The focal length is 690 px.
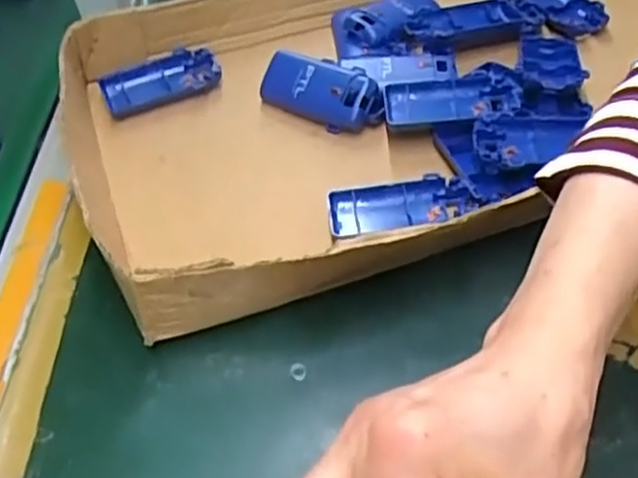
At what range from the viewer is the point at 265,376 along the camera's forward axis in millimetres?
389

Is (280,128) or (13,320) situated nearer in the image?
(13,320)

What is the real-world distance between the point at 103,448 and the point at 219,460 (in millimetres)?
62

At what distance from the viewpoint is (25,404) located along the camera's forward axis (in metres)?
0.383

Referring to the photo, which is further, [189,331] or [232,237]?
[232,237]

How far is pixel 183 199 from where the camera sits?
0.488 meters

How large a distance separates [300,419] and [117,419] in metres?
0.100

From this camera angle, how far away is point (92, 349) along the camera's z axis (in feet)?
1.345

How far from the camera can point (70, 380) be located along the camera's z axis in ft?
1.300

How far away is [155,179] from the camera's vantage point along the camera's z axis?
0.498 meters

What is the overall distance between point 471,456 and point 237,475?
0.184 m

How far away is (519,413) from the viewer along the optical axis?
0.706ft

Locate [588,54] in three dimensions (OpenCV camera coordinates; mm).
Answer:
(230, -157, 585)

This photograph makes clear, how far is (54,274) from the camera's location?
17.55 inches

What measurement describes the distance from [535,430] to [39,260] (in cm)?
34.8

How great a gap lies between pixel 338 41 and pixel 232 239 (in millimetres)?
223

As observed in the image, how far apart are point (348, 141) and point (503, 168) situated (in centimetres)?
12.3

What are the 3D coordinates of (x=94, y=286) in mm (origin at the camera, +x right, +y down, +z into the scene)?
(-144, 30, 441)

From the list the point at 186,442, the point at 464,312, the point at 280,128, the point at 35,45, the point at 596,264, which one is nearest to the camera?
the point at 596,264

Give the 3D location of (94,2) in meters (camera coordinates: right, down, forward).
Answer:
(-0.208, -0.219, 0.637)

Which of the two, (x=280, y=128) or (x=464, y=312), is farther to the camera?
(x=280, y=128)

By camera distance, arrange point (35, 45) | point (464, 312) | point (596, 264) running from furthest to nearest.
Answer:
point (35, 45), point (464, 312), point (596, 264)

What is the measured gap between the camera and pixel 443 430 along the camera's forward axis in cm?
20.5
